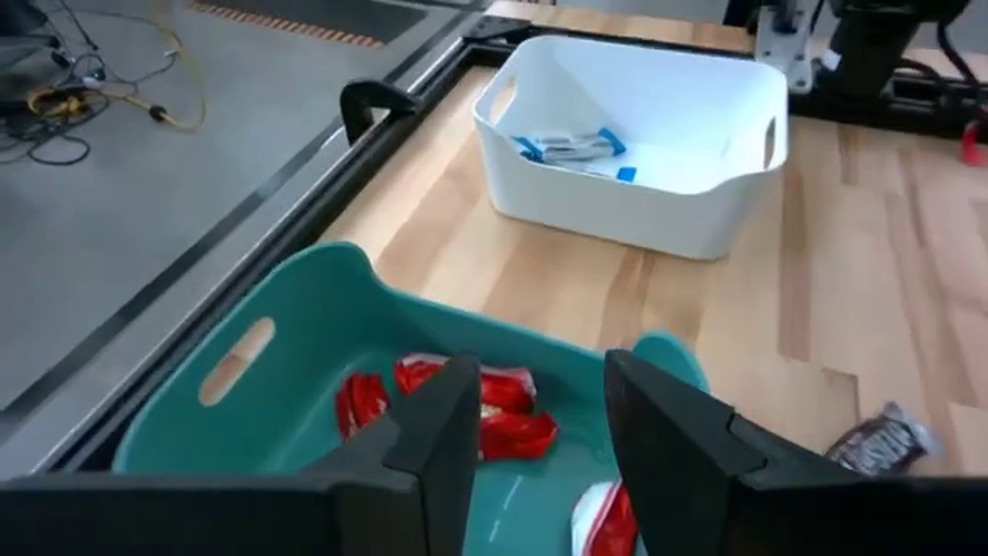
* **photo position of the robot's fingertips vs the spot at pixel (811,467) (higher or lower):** higher
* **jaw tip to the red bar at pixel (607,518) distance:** 13.7 centimeters
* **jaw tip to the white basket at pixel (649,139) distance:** 35.6 centimeters
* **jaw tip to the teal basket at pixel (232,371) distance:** 18.8 centimeters
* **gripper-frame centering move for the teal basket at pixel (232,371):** 13.7 centimeters to the left, 6.5 centimeters down
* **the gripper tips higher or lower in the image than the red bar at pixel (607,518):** higher
